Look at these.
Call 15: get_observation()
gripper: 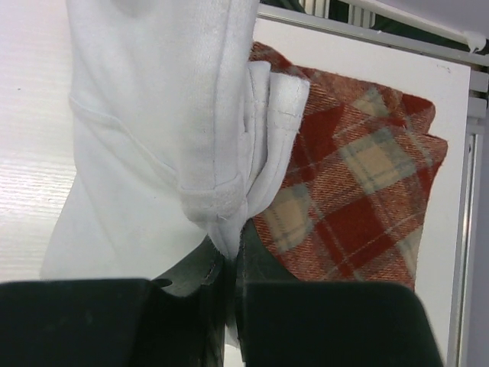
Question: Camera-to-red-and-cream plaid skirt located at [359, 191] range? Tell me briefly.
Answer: Approximately 25.0 cm.

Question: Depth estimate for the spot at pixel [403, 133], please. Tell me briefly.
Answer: Maybe 24.4 cm.

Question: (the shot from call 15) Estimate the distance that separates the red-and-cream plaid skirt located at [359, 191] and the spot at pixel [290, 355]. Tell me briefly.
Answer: Straight line: 23.9 cm.

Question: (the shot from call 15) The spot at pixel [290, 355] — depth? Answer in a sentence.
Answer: I'd estimate 2.9 cm.

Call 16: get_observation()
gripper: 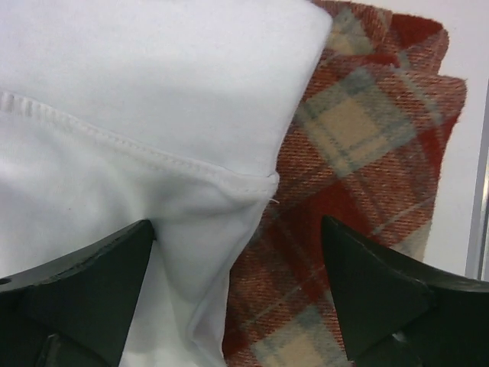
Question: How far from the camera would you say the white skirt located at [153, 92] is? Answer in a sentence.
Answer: It's about 12.5 cm away.

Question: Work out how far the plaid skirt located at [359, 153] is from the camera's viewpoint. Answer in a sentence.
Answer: I'd estimate 15.8 cm.

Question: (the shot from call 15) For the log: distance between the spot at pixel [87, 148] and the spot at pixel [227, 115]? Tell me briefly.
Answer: 14.7 cm or so.

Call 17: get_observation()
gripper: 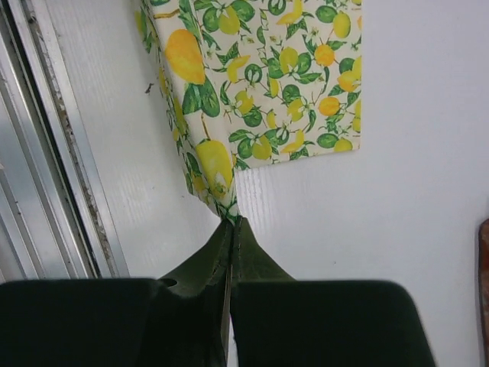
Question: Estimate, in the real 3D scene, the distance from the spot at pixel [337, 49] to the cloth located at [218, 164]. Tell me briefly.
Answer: Somewhere around 23.7 cm.

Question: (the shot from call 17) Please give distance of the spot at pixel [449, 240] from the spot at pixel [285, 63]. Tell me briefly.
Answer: About 31.6 cm.

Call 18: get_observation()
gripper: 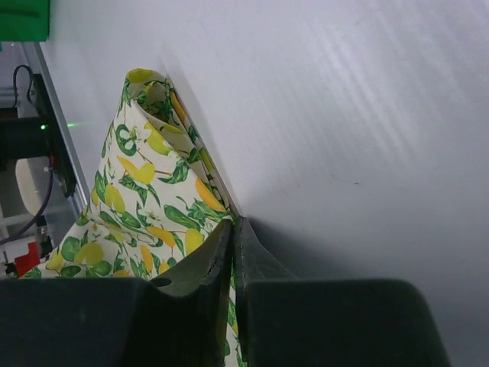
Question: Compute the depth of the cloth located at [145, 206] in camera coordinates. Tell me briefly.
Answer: Looks like 18.4 cm.

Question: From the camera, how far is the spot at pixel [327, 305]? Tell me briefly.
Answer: Depth: 3.0 cm.

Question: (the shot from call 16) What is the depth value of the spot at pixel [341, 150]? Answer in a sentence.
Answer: I'd say 15.7 cm.

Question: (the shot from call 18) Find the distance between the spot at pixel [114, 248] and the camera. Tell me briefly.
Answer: Approximately 26.1 cm.

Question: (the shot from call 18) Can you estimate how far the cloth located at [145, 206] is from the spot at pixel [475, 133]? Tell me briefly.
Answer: ~16.5 cm

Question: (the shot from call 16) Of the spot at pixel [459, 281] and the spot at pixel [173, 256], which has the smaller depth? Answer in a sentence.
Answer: The spot at pixel [459, 281] sits closer.

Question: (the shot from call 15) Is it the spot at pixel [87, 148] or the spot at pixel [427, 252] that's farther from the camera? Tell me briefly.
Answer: Probably the spot at pixel [427, 252].

